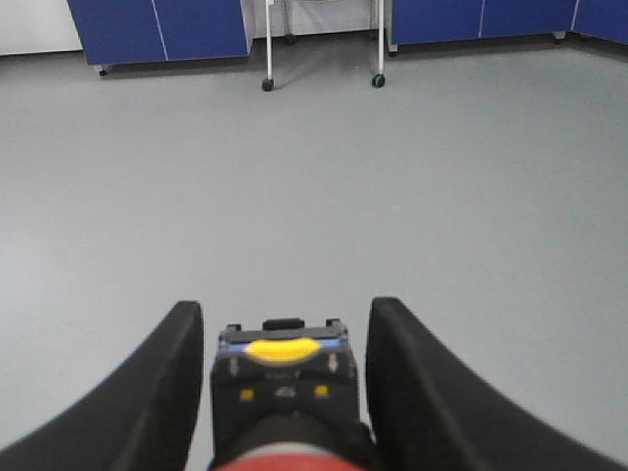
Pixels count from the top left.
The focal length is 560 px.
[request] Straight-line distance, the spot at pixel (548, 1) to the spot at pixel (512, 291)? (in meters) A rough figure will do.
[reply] About 1.6 m.
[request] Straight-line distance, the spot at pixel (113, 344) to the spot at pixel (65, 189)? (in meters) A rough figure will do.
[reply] About 0.8 m.
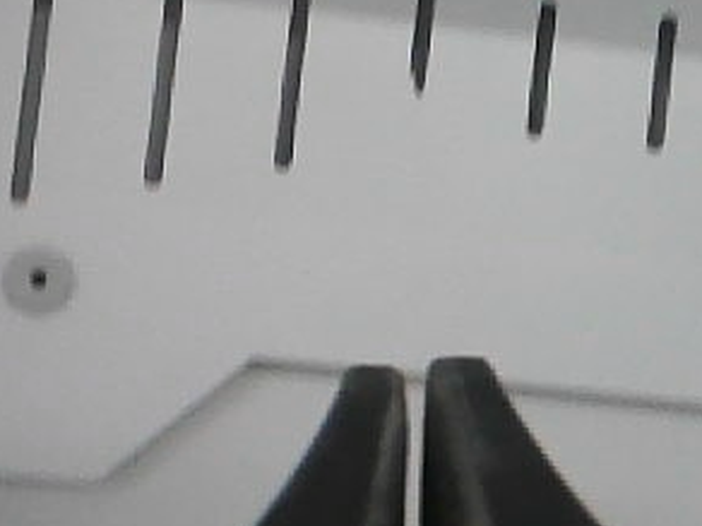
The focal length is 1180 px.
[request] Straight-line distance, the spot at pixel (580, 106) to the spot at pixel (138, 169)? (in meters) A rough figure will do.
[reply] About 0.4 m.
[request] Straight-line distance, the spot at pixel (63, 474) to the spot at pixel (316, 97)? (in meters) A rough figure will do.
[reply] About 0.4 m.
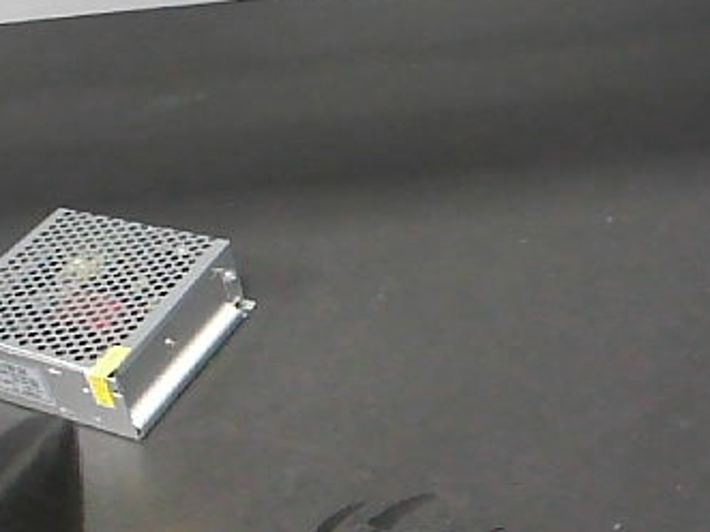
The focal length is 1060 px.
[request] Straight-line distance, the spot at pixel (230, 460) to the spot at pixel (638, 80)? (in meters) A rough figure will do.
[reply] About 0.4 m.
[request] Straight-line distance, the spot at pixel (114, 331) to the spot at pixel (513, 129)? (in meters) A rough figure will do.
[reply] About 0.3 m.
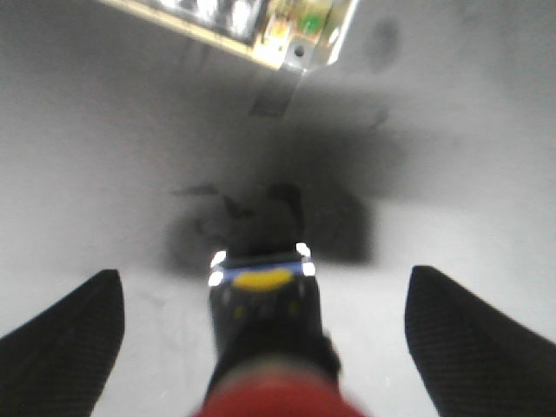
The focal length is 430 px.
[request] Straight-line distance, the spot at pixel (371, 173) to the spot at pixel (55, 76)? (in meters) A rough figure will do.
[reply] About 0.1 m.
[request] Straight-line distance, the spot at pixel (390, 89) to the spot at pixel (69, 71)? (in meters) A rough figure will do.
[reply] About 0.1 m.
